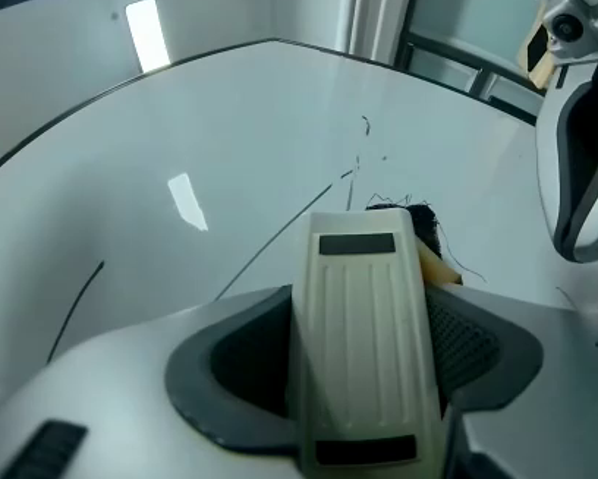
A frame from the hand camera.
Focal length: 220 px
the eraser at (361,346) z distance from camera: 72mm
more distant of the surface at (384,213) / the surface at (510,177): the surface at (510,177)
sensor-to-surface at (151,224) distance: 142mm
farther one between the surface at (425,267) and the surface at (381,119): the surface at (381,119)
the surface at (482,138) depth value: 209mm
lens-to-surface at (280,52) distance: 368mm
